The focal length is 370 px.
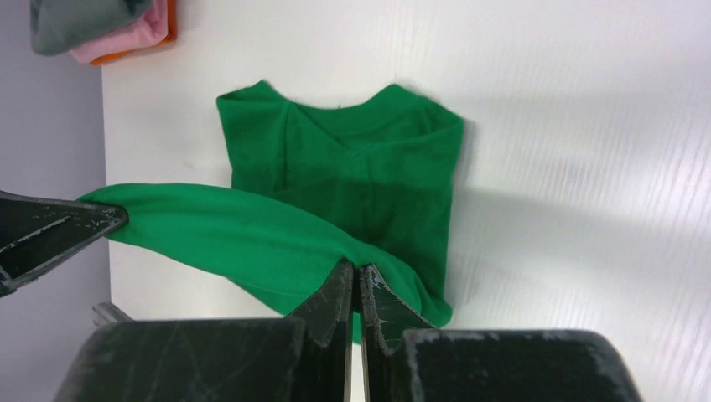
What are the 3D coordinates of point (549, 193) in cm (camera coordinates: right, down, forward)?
(12.0, -0.8, 23.2)

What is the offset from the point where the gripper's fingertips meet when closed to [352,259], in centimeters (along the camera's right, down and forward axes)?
(-0.2, -0.4, 0.1)

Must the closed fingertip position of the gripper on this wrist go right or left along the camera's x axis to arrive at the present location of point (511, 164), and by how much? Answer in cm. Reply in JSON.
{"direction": "right", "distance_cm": 10.2}

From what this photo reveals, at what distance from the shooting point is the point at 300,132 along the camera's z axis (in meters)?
0.338

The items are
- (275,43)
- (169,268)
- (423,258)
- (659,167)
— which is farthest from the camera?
(169,268)

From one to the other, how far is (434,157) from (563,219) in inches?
3.65

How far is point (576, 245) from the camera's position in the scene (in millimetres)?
228

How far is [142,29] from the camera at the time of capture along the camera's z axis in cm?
40.0

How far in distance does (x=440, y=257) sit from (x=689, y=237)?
144 millimetres

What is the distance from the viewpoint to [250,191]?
383 millimetres

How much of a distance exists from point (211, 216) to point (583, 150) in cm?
23.1

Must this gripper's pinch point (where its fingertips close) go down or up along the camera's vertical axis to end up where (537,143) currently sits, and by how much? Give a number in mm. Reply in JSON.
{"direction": "up", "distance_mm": 66}

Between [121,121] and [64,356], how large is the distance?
18.26 inches

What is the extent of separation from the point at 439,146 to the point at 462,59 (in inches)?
2.43

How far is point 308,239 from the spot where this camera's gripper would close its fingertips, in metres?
0.040

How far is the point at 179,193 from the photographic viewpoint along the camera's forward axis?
24.8 centimetres

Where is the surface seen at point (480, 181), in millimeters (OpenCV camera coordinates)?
(83, -17, 255)

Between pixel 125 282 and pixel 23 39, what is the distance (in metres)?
0.385

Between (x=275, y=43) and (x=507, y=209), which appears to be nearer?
(x=507, y=209)

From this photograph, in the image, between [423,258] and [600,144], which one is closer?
[600,144]

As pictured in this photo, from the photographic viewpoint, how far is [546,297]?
24.1 centimetres

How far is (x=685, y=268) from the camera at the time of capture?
0.199 meters

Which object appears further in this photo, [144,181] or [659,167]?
[144,181]

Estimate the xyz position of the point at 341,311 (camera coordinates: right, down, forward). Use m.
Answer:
(-0.005, 0.026, 0.088)

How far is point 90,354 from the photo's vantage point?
0.032m

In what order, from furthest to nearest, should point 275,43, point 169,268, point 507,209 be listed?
point 169,268, point 275,43, point 507,209

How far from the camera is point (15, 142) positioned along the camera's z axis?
0.535m
